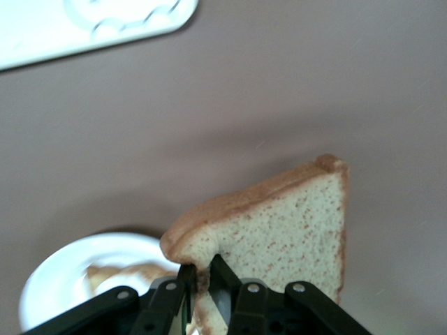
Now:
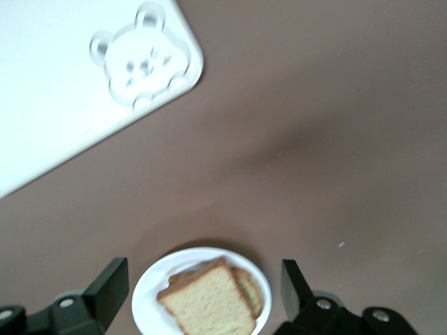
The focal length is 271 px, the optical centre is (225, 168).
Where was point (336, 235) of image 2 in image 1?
hidden
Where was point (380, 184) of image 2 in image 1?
[360, 207]
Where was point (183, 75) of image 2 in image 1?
[168, 12]
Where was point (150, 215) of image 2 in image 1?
[82, 181]
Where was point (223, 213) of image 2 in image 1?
[176, 201]
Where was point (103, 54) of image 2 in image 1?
out of view
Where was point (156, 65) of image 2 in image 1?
out of view
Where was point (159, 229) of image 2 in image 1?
[89, 202]
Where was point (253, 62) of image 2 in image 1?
[256, 24]
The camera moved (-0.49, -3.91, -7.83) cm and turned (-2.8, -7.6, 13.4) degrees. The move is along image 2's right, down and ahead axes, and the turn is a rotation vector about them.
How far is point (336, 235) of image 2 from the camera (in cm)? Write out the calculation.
In image 1: hidden, so can't triangulate
Estimated depth ≈ 44.7 cm
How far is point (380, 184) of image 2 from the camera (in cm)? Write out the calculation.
In image 1: (360, 207)
Lens distortion: small
Corrected for the turn = (360, 207) rotated by (2.8, 7.6, -13.4) degrees = (412, 157)
Shift in x = 412 − 380 = 32 px
Pixels from centre = 412 − 225 = 187 px
Depth = (focal length × move right − pixels from centre × move ahead) ÷ shift = (271 × (-0.49) − 187 × (-7.83)) ÷ 32 = (-132.79 − (-1464.21)) ÷ 32 = 1331.42 ÷ 32 = 41.6 cm
